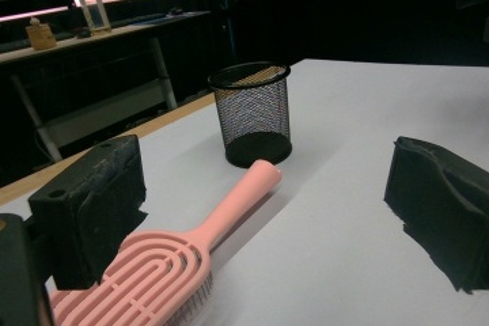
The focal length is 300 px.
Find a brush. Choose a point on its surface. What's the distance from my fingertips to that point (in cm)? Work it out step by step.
Where the fingertips would meet: at (272, 168), depth ≈ 11.2 cm
Brush: at (182, 258), depth ≈ 20.6 cm
Forward = object depth - fingertip depth = 20.6 - 11.2 = 9.4 cm
Right of the fingertips ≈ -5.4 cm
Down from the fingertips ≈ 6.5 cm
Straight-line distance = √(forward² + right² + down²) = √(9.4² + (-5.4)² + 6.5²) = 12.6 cm
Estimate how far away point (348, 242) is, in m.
0.230
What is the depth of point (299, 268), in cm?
21.7
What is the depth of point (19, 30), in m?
1.307
